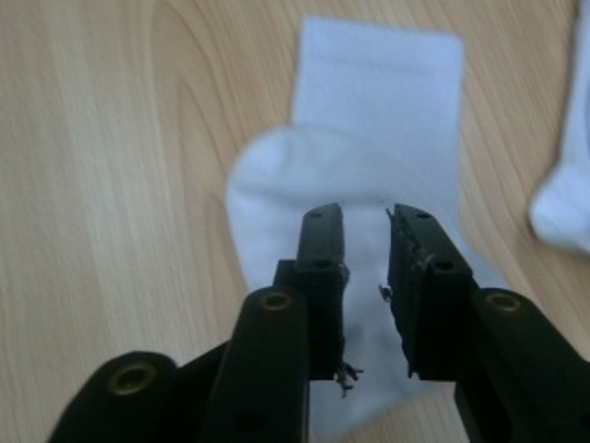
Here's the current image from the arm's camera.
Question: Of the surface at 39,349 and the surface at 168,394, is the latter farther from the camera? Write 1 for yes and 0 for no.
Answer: 0

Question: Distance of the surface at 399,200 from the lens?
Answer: 15.9 cm

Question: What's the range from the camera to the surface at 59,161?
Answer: 16.0 cm

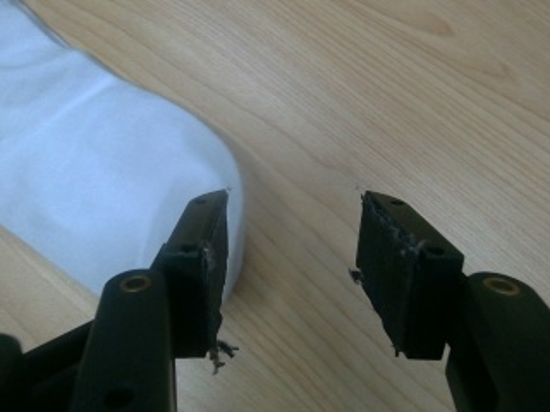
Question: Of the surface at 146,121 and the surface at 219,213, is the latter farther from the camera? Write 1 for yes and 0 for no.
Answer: 0

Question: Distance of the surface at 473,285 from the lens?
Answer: 7.2 cm

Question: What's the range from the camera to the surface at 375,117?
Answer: 17.9 cm

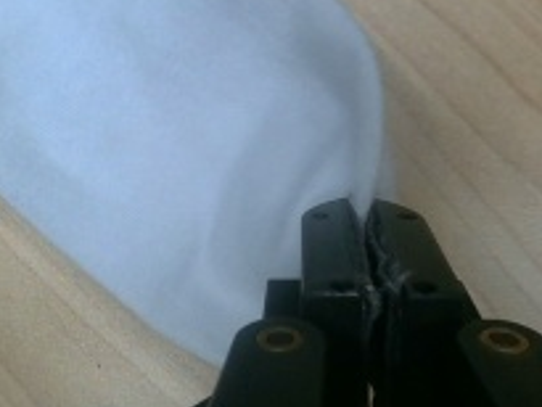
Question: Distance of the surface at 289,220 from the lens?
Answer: 12.4 cm

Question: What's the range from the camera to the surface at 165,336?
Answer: 13.9 cm

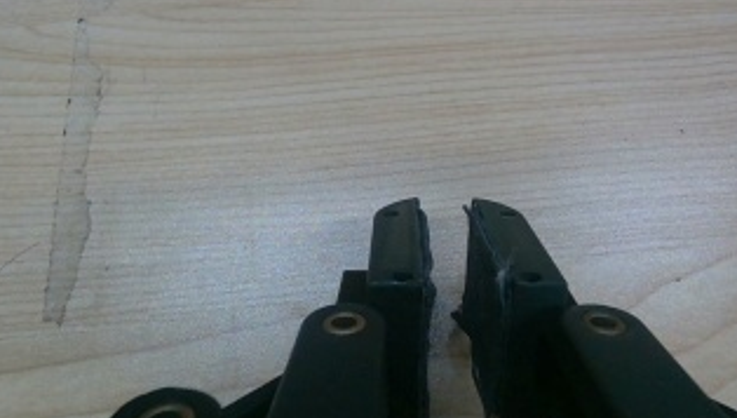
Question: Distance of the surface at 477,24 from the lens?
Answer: 15.0 cm

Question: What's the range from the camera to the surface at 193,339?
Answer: 11.1 cm

